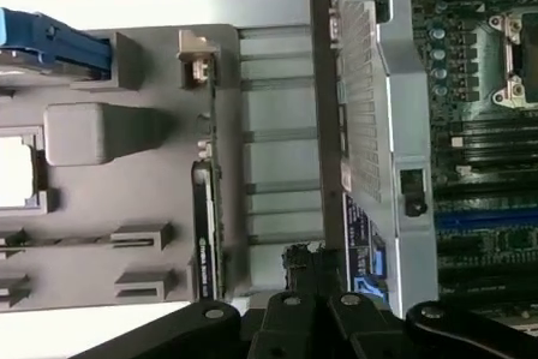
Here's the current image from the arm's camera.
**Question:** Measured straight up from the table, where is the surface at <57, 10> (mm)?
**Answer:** 0

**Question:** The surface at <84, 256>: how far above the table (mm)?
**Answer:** 0

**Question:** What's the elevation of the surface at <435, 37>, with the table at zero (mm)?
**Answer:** 19

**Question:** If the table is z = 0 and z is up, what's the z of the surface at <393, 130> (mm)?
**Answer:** 164

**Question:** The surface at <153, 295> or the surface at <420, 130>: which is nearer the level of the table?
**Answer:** surface at <153, 295>

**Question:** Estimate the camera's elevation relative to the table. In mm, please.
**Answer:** 362

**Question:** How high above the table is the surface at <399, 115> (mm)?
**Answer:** 165

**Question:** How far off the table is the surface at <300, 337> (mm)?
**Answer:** 274

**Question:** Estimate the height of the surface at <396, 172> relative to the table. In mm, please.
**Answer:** 164

